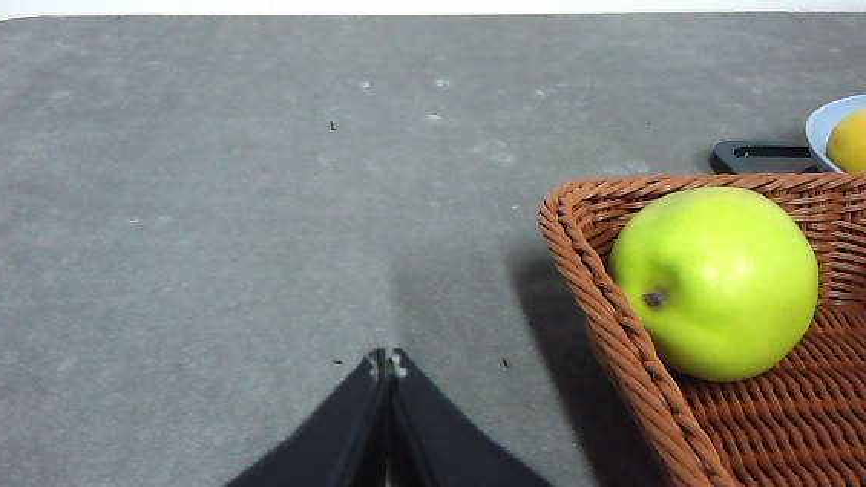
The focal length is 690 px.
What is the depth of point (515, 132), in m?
0.512
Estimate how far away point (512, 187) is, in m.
0.442
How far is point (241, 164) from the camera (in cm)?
45.8
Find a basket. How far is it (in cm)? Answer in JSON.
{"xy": [776, 438], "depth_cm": 25.9}
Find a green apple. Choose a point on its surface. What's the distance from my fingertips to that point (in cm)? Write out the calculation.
Where the fingertips would meet: at (386, 373), depth ≈ 13.3 cm
Green apple: at (715, 268), depth ≈ 24.1 cm
Ahead = object depth - fingertip depth = 24.1 - 13.3 = 10.8 cm
Right of the fingertips ≈ 11.3 cm
Down from the fingertips ≈ -1.4 cm
Distance = sqrt(ahead^2 + right^2 + down^2) = sqrt(10.8^2 + 11.3^2 + (-1.4)^2) = 15.7 cm
